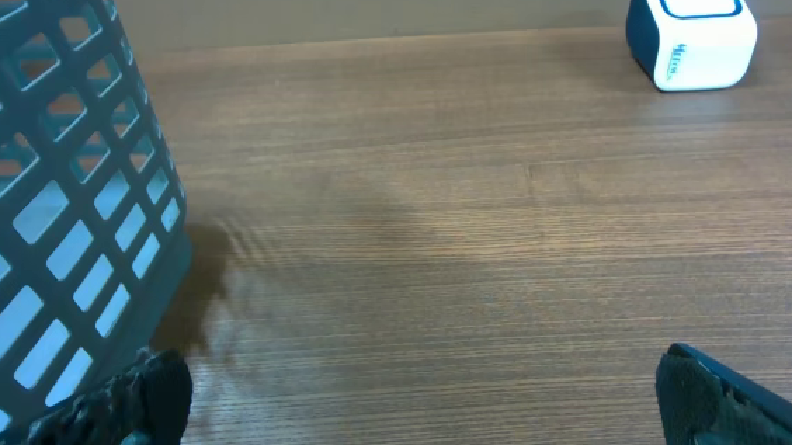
**Question:** How much left-right adjustment before the fingers are lined up with the basket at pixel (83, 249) (millimetres)? Roughly is fine.
**Answer:** left 159

**Question:** For alignment with the white cube, how should the TCP move across and up or down in its own frame (millimetres)? Roughly is fine.
**Answer:** right 243 and up 43

**Question:** The basket: how far in front of the fingers, along the direction the hand points (millimetres)? Roughly is fine. Number only.
**Answer:** 109

**Question:** Tell me the distance from the camera to the white cube. (in millimetres) Roughly is fine. Number only.
**Answer:** 413

